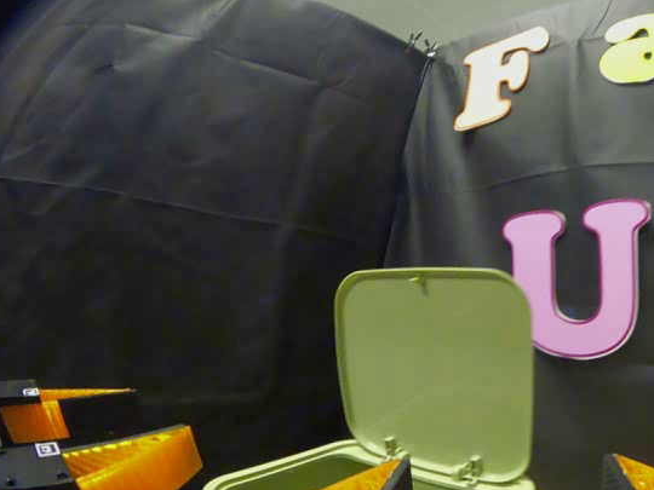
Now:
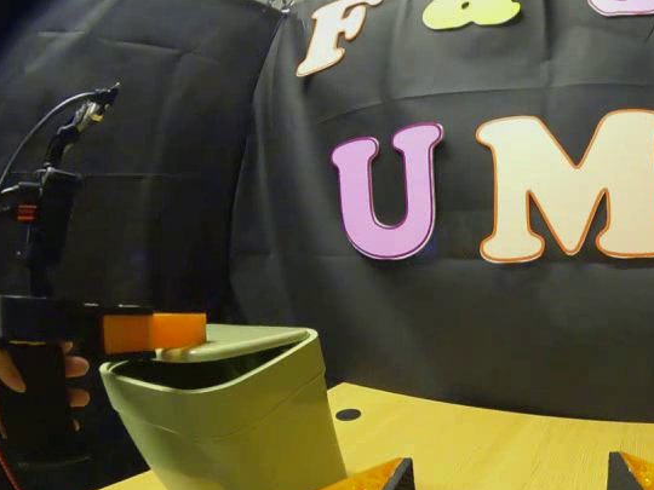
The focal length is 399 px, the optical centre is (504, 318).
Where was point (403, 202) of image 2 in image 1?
[597, 293]
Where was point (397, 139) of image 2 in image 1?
[590, 217]
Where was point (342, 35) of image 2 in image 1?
[505, 85]
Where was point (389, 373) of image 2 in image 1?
[554, 487]
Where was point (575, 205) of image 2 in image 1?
out of view
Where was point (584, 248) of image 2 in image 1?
out of view
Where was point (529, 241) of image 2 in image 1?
out of view
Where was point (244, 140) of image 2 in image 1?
[394, 201]
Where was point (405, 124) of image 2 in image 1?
[599, 198]
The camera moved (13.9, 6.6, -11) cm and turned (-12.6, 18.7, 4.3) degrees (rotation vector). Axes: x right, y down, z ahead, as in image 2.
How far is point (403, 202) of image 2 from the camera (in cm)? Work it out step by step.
Same point in image 1: (597, 293)
Lens distortion: too large to triangulate
Depth by eye ≈ 77.2 cm
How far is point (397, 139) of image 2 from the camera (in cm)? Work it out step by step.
Same point in image 1: (590, 217)
Lens distortion: too large to triangulate
Depth by eye ≈ 74.5 cm
